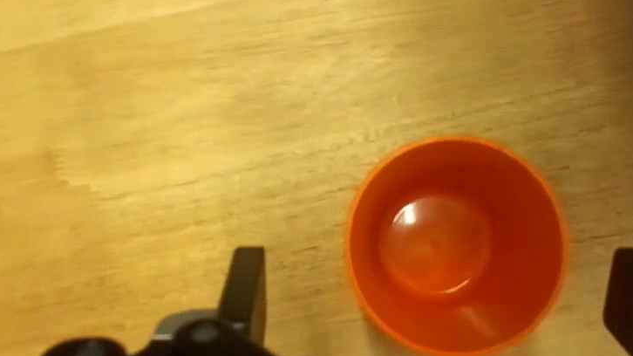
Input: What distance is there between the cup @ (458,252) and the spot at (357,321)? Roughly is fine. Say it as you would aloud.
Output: fifty-nine millimetres
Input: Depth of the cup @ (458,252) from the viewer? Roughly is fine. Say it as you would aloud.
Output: two hundred eighty-four millimetres
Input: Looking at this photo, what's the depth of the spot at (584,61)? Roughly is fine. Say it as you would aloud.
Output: three hundred two millimetres
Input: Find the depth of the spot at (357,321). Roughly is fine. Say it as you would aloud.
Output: three hundred one millimetres
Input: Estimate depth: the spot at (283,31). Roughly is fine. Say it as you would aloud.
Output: three hundred eighteen millimetres
